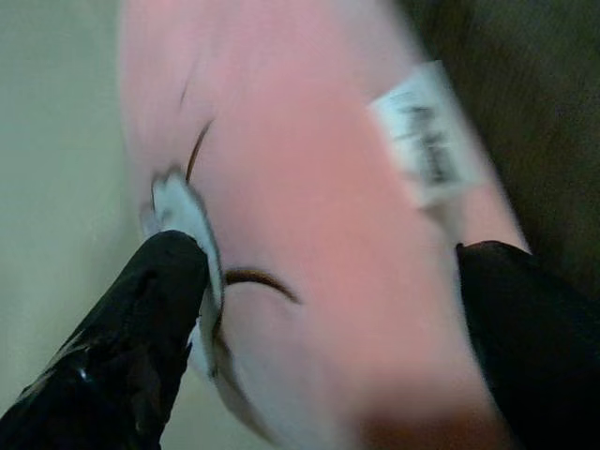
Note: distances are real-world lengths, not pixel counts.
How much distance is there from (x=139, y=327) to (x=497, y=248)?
7.6 cm

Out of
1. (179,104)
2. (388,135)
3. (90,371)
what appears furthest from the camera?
(179,104)

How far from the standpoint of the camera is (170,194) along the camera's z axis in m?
0.11

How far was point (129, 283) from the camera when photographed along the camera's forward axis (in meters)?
0.07

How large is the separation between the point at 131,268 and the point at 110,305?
0.01 meters

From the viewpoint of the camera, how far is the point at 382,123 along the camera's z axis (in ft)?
0.27

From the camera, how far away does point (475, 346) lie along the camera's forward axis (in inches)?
2.98

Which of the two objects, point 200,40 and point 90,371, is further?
point 200,40

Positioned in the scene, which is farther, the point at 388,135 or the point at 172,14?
the point at 172,14

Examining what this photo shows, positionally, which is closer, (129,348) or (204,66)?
(129,348)

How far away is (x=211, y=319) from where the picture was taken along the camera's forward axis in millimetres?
104

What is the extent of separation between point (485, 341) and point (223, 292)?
61 mm

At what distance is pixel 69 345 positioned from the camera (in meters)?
0.06

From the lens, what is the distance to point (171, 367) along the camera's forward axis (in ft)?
0.24

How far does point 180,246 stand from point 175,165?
0.03 metres

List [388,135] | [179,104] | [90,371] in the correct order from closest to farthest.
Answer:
1. [90,371]
2. [388,135]
3. [179,104]

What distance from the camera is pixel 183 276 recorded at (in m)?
0.09

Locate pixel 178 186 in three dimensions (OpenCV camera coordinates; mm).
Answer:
(-33, -10, 104)

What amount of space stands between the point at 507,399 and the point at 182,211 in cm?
8.6

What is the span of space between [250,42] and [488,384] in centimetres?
9.5

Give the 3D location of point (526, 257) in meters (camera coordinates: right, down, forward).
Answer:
(0.050, 0.008, 0.083)

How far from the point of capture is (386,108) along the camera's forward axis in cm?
8.1

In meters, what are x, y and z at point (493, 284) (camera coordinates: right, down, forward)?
(0.041, 0.014, 0.081)
